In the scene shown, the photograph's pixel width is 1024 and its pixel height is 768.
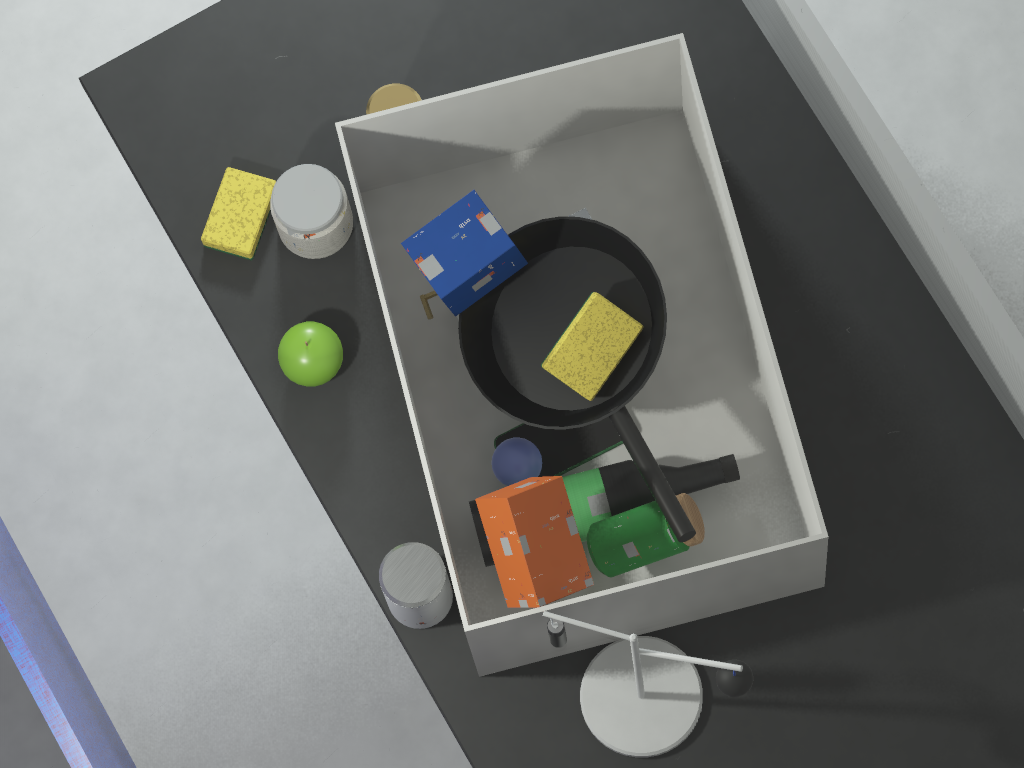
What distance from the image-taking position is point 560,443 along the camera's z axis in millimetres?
4204

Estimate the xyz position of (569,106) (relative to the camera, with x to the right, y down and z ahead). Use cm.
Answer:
(6.6, -31.7, 422.5)

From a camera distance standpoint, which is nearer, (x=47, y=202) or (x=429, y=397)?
(x=429, y=397)

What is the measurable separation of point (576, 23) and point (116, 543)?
41.01 inches

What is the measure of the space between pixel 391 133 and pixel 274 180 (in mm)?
202

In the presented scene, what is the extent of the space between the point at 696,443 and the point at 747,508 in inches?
3.77

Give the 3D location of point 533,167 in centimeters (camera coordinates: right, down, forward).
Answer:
(2.5, -25.2, 431.3)

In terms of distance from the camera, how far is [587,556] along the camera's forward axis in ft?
13.69

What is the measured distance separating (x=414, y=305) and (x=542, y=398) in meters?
0.22

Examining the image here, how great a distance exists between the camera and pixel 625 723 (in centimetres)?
410.1

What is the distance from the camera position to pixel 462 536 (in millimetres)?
4187

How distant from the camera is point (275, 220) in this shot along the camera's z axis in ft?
13.90

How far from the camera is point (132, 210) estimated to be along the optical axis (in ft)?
16.62

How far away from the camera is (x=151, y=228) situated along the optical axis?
16.586 feet

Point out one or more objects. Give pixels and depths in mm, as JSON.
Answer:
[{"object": "ball", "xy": [516, 461], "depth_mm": 4122}, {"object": "can", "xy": [416, 585], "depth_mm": 4063}]

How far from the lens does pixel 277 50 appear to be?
172.41 inches

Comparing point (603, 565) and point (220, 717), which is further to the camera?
point (220, 717)
